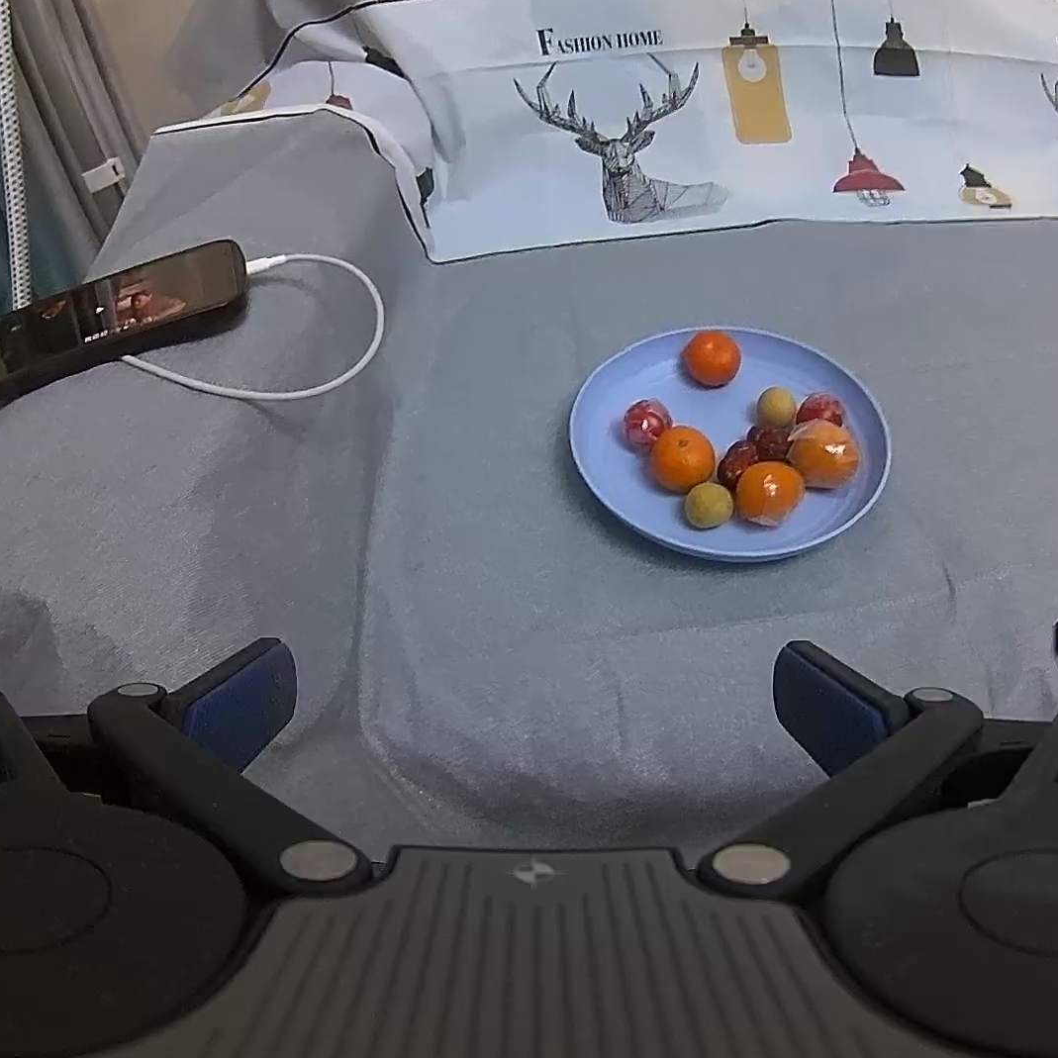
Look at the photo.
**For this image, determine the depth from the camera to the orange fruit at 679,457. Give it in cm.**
approx. 40.9 cm

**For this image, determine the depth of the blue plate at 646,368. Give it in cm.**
approx. 48.9 cm

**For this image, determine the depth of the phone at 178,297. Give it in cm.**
approx. 33.4 cm

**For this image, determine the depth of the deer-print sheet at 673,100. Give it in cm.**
approx. 66.8 cm

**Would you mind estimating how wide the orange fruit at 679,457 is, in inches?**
approx. 1.5 in

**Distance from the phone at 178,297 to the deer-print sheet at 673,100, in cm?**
approx. 54.0 cm

